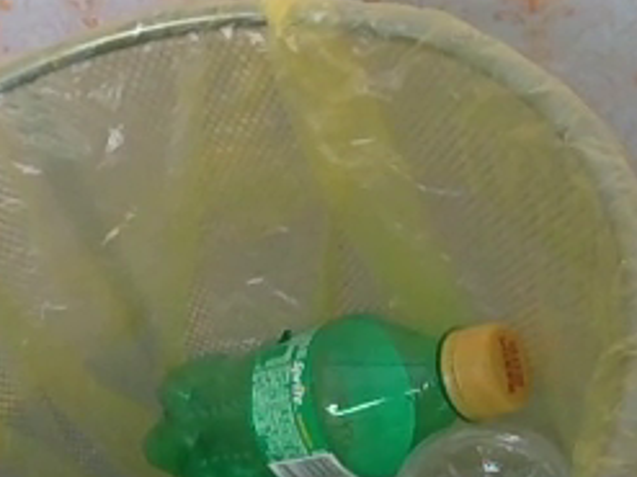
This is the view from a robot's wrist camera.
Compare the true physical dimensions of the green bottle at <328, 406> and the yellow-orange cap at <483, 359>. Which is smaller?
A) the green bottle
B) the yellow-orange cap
B)
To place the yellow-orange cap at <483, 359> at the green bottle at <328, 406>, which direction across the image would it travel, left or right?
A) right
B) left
B)
